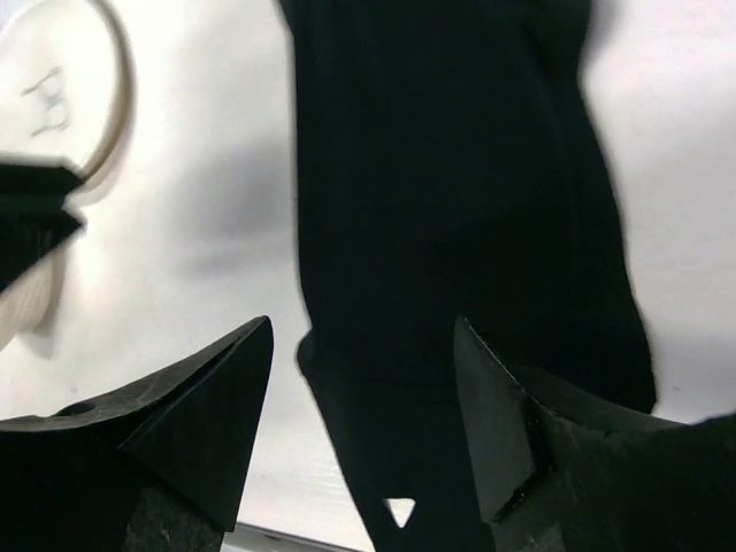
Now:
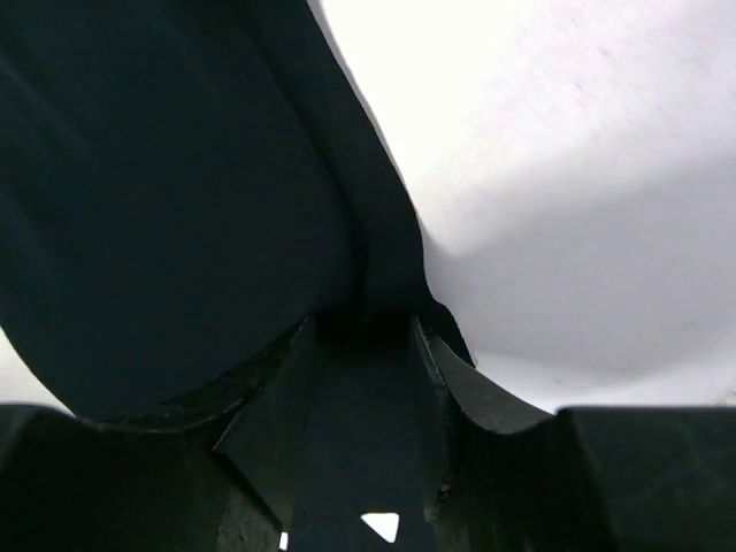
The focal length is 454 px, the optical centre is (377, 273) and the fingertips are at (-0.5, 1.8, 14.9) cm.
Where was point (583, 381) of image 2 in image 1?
[703, 394]
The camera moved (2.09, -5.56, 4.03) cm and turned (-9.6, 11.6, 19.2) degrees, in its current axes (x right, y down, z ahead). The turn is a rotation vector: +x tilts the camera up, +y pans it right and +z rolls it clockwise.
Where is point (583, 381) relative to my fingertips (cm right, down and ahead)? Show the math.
In image 1: (703, 394)
Lens distortion: small
Without the rotation = (703, 394) rotated by (9.6, -11.6, -19.2) degrees = (585, 223)
Disparity in y = 223 - 381 = -158 px
Pixels from centre = 223 - 273 = -50 px
Depth = (focal length · move down - pixels from centre · move ahead) / disparity = (454 · (-5.56) - (-50) · 4.03) / (-158) = (-2524.24 - (-201.5)) / (-158) = -2322.74 / (-158) = 14.7 cm
Right of the camera = (x - centre x) · depth / focal length = (583 - 377) · 14.7 / 454 = 6.7 cm
Down from the camera = (y - centre y) · depth / focal length = (381 - 273) · 14.7 / 454 = 3.5 cm
From the fingertips = (right, down, depth) - fingertips = (6.7, 3.5, 14.7) - (-0.5, 1.8, 14.9) = (7.2, 1.7, -0.2) cm
Is that point where the fingertips would close? no
